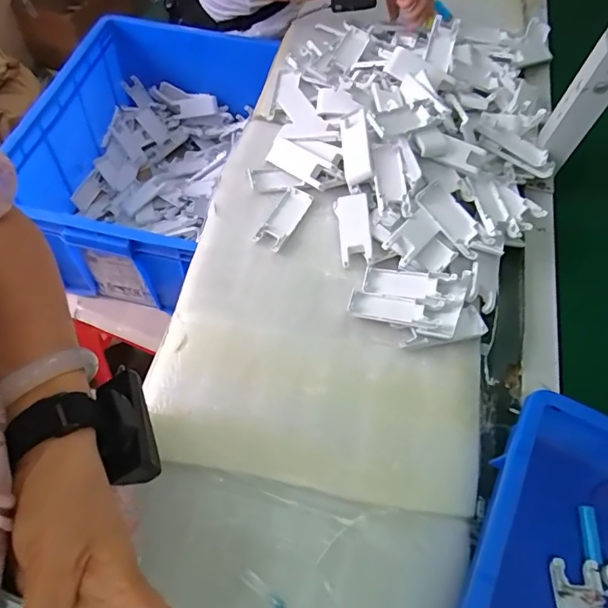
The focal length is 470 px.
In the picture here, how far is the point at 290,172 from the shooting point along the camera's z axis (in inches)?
25.69

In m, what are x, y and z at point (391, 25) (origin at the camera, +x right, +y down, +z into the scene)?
(0.144, -0.470, 0.807)

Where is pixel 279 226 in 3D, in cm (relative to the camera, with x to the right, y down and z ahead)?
(-3.5, -10.2, 61.9)

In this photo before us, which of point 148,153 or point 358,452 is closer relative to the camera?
point 358,452

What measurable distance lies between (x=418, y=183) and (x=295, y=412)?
332 mm

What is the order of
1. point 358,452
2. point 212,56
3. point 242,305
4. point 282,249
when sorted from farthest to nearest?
point 212,56 > point 282,249 > point 242,305 > point 358,452

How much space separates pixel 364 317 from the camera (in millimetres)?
559

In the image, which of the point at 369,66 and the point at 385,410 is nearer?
the point at 385,410

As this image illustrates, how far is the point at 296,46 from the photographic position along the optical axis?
80.2 centimetres

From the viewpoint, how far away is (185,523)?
437 mm

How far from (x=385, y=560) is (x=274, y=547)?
10.3 centimetres

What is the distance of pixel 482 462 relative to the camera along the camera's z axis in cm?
50.7

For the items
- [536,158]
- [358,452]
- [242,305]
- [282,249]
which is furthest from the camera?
[536,158]

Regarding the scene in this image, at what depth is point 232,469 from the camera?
0.470 meters

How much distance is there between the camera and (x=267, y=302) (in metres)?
0.558

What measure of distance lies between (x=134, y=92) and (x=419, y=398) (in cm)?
89.4

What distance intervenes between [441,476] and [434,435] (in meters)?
0.039

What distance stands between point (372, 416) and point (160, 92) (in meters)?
0.846

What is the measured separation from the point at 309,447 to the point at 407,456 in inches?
3.90

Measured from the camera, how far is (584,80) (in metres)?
0.602

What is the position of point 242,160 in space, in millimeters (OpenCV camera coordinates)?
(-90, -204, 667)

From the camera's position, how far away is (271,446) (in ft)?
1.593
